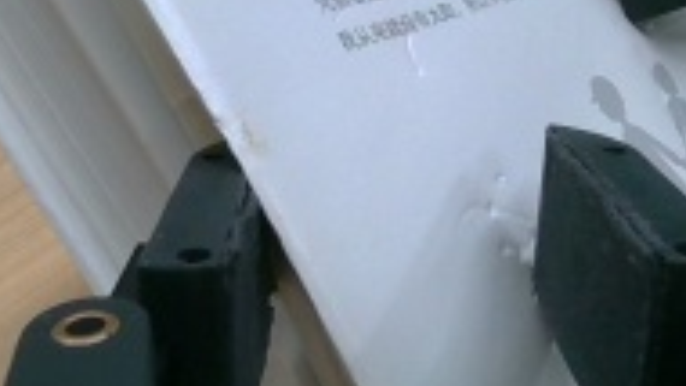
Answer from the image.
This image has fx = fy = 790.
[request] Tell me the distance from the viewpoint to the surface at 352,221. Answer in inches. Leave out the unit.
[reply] 3.4
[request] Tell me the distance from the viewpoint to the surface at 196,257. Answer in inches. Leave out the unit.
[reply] 2.8
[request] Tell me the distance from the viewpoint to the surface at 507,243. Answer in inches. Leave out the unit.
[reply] 4.0
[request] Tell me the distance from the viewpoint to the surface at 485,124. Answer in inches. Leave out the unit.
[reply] 4.3
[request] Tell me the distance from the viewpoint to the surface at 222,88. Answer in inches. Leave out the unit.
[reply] 3.3
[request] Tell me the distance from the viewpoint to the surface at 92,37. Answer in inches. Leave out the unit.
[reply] 3.9
